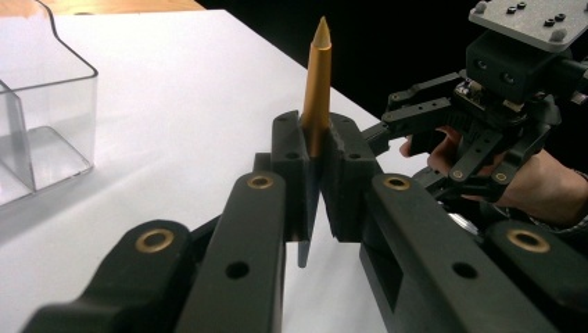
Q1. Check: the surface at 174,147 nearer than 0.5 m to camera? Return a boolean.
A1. true

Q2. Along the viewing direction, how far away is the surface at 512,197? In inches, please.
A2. Roughly 9.7 in.

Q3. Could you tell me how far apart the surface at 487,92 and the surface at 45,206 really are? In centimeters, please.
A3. Estimated: 31.4 cm.

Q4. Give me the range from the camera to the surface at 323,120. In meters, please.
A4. 0.103 m or so.

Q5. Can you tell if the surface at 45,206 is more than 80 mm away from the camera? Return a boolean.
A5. true

